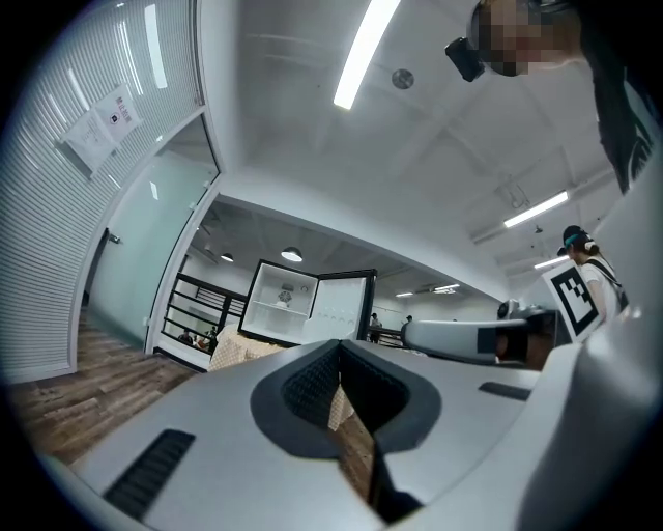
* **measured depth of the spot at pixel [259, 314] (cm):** 103
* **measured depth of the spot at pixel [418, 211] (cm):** 284
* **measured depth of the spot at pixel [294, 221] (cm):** 212
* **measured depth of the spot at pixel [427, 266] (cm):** 260
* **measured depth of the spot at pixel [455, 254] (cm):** 302
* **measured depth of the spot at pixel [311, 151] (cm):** 237
